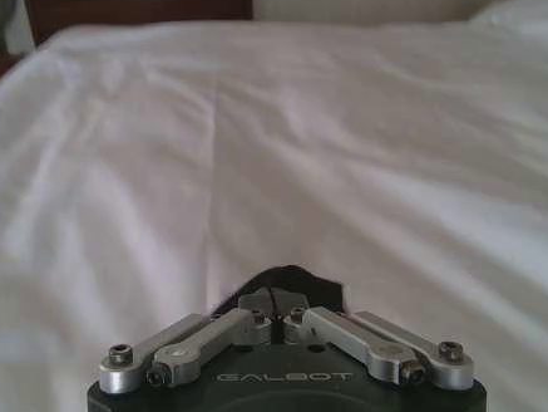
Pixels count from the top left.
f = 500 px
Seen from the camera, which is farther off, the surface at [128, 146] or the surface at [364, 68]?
the surface at [364, 68]
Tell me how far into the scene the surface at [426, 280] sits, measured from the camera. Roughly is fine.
41 centimetres
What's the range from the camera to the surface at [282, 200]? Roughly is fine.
50 centimetres
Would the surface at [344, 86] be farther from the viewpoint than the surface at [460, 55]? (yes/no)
no
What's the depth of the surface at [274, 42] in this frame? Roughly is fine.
98 centimetres
